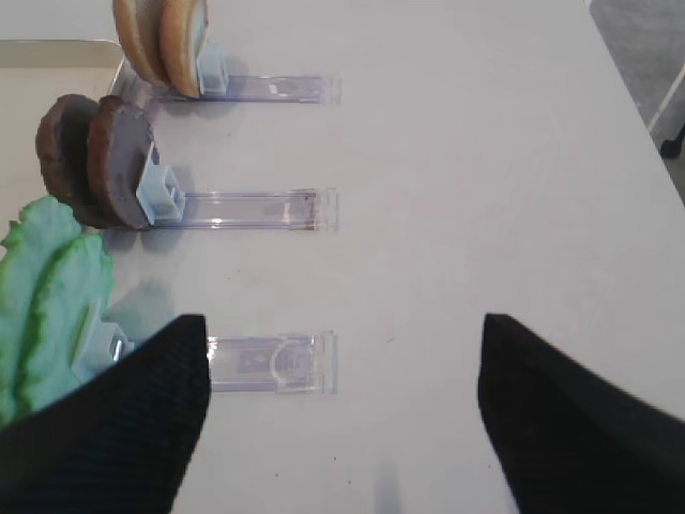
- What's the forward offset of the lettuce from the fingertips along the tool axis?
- Approx. 3.9 in
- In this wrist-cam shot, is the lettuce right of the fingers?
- No
